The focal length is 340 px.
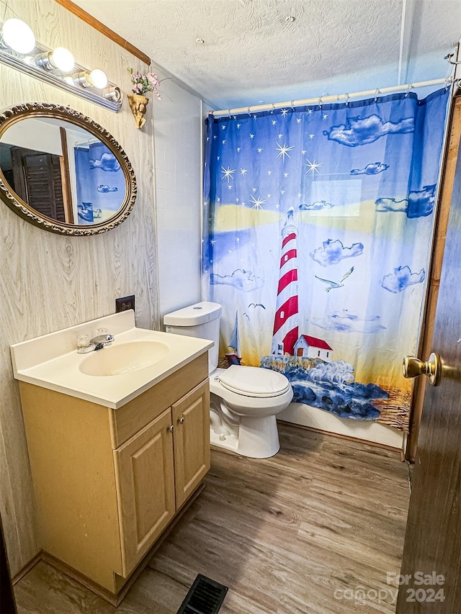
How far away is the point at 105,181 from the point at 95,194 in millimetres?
93

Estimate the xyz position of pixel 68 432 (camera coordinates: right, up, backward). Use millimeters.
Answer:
(-584, -453, -1229)

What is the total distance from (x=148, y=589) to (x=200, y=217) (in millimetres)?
2054

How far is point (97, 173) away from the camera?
155cm

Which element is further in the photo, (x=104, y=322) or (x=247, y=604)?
(x=104, y=322)

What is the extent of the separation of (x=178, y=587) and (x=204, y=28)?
2.31m

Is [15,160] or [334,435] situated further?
[334,435]

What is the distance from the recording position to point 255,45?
63.1 inches

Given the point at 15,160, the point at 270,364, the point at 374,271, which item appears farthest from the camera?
the point at 270,364

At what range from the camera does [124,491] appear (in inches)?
46.9

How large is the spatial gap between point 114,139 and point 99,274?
63 centimetres

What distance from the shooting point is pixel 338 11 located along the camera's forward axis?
4.48 ft

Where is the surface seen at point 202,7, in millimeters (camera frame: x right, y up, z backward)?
(-109, 1176, -1342)

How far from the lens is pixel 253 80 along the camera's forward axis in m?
1.98

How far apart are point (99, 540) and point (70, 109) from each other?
1.66 metres

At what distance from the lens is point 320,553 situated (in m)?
1.49

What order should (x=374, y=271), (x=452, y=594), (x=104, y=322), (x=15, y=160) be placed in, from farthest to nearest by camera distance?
1. (x=374, y=271)
2. (x=104, y=322)
3. (x=15, y=160)
4. (x=452, y=594)

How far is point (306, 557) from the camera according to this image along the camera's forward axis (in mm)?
1468

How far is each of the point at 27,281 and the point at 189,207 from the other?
124 cm

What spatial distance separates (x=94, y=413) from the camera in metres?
1.15

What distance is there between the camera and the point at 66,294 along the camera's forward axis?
4.78ft

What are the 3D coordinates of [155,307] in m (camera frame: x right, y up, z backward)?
(-0.45, 0.00, -2.03)

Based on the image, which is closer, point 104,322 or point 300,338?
point 104,322
